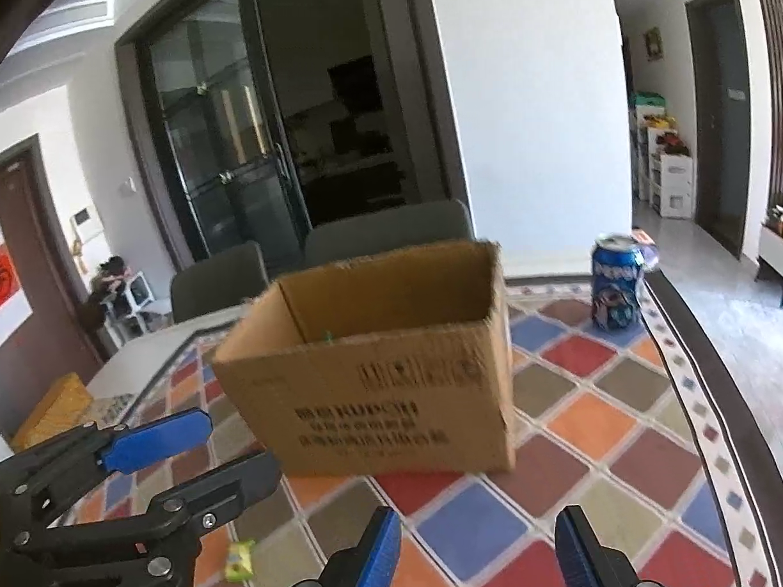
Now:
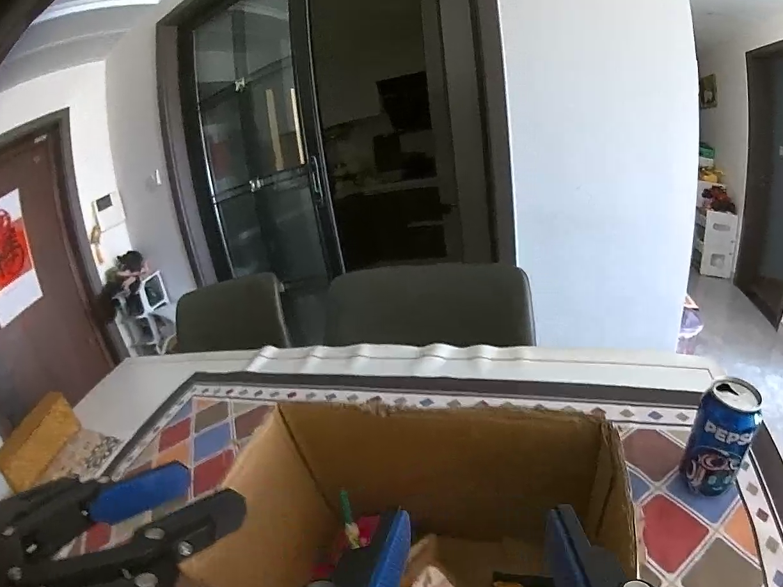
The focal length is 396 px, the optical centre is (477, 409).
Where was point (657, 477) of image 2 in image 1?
[573, 324]
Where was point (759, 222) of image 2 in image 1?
[714, 163]
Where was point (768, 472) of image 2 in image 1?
[676, 317]
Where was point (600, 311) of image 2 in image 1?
[553, 249]
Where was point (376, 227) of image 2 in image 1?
[342, 207]
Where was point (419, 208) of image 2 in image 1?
[381, 184]
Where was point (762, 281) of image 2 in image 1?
[721, 218]
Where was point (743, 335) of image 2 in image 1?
[705, 266]
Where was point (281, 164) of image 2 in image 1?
[243, 158]
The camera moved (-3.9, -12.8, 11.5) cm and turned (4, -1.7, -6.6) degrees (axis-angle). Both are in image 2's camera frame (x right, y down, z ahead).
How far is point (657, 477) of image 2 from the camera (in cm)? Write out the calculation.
Match in image 1: (573, 324)
Lens distortion: too large to triangulate
Depth ≈ 37.3 cm
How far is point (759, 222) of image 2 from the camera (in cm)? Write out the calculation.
Match in image 1: (714, 163)
Lens distortion: too large to triangulate
Depth ≈ 232.6 cm
